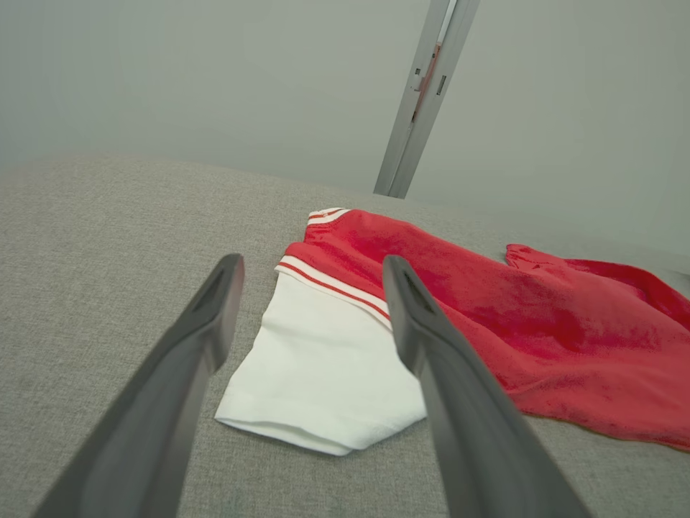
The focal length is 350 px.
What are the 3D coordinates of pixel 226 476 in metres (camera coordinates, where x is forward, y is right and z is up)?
(0.164, -0.057, -0.105)

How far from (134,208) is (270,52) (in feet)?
1.51

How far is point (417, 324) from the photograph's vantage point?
8.5 centimetres

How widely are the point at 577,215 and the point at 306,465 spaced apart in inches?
35.60

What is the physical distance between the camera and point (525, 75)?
0.68m

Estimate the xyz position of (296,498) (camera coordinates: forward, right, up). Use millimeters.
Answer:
(167, -23, -115)

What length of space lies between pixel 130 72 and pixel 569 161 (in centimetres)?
91.9

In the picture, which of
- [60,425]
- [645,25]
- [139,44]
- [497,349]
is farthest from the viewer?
[645,25]

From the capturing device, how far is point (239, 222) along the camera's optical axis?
1.067 ft

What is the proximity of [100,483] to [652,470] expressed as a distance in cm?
30.6

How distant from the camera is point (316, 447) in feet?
0.60

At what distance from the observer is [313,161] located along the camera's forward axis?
744 mm

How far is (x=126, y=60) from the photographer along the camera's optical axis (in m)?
0.60

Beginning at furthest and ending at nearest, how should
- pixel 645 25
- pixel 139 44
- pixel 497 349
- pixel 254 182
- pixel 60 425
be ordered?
pixel 645 25, pixel 139 44, pixel 254 182, pixel 497 349, pixel 60 425

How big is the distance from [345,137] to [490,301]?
0.55 meters

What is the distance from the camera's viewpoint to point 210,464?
16.5 cm

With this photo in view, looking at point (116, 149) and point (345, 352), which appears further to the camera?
point (116, 149)

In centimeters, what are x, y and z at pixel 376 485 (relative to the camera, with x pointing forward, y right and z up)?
(18.1, 1.6, -11.5)

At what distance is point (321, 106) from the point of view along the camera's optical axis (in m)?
0.68

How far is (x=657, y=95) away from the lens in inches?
28.08

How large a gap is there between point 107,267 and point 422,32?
64.5 centimetres

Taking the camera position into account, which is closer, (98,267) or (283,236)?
(98,267)
